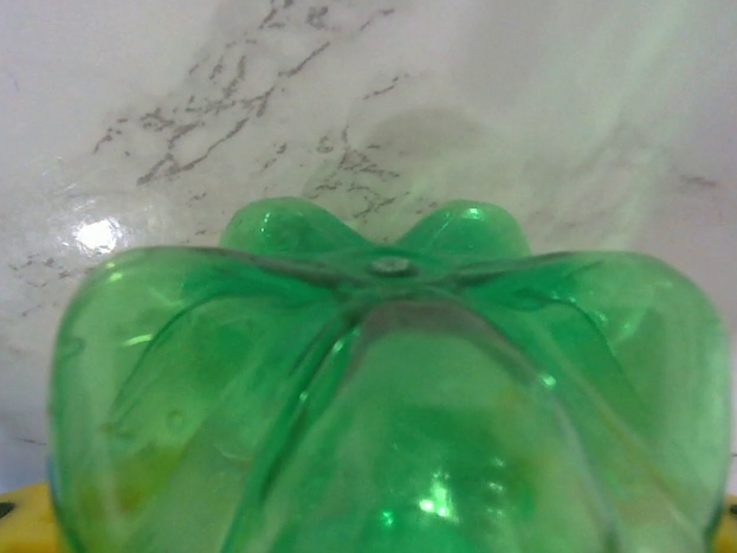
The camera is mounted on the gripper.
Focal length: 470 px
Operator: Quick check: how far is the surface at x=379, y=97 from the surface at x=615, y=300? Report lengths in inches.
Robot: 2.0 in
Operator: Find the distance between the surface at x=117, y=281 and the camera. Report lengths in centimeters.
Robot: 7.6 cm
